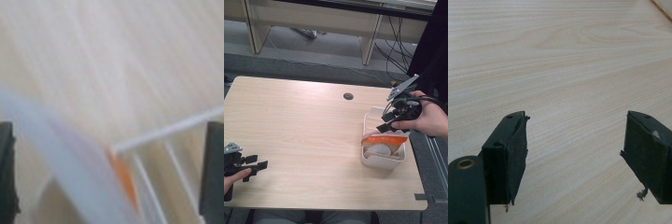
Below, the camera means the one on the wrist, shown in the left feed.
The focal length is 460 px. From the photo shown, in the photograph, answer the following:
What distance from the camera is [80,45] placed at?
33.8 centimetres

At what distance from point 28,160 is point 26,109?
0.036 m

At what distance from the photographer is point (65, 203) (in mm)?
312

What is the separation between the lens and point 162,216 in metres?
0.316

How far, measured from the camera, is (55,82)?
0.330m

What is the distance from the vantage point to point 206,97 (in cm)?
33.8

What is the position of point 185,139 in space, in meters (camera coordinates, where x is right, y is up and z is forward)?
(0.051, -0.020, 0.328)

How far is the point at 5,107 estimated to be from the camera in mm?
323

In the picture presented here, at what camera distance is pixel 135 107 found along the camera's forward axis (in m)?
0.332

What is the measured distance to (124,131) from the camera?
32.7 centimetres

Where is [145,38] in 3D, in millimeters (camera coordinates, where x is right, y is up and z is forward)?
(24, 54, 343)

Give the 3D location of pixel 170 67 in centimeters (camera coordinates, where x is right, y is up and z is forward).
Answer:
(4.2, 3.2, 34.0)

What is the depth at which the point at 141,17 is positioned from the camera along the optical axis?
346 millimetres
